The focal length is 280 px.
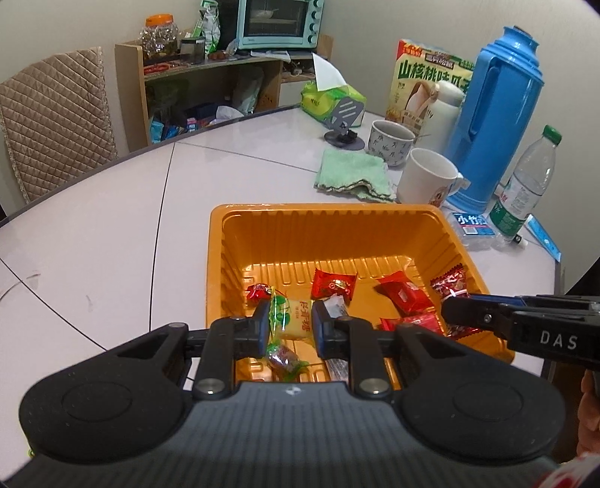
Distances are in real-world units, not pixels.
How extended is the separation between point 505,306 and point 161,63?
43.38 inches

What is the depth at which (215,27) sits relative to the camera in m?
0.882

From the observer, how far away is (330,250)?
32.0 cm

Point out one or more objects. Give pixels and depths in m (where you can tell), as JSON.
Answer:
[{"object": "yellow-and-green candy", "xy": [294, 321]}, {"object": "table", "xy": [113, 210], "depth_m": 0.343}, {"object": "orange tray", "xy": [216, 240], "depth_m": 0.244}]

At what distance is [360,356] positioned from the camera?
0.074 metres

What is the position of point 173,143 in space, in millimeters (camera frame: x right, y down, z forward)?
(-229, -180, 483)

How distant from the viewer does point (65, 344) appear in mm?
203

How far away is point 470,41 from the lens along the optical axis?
0.669m

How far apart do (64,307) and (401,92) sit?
27.76 inches

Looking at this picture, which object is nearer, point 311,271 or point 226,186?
point 311,271

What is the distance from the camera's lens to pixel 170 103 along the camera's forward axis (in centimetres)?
109.9

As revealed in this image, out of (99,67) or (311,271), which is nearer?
(311,271)

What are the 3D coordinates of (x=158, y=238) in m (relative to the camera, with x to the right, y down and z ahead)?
(-0.167, 0.001, 0.321)

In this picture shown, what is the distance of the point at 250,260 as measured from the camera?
0.307m

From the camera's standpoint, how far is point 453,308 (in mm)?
158

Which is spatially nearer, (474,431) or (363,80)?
(474,431)

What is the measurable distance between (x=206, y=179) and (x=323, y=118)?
1.073 ft

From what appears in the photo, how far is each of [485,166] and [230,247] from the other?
424mm
